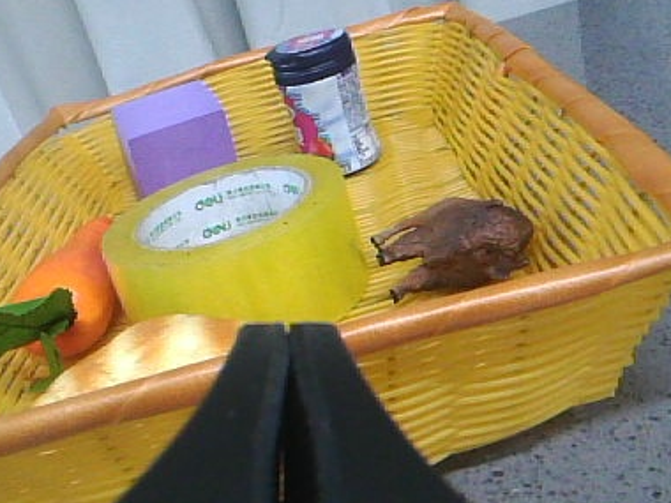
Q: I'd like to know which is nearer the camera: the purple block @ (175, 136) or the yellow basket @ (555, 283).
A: yellow basket
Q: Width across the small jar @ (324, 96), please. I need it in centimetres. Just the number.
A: 4.2
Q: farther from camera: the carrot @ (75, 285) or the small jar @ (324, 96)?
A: small jar
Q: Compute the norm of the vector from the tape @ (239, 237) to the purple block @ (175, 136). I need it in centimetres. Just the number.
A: 15.2
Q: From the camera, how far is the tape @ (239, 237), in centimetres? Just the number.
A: 34.4
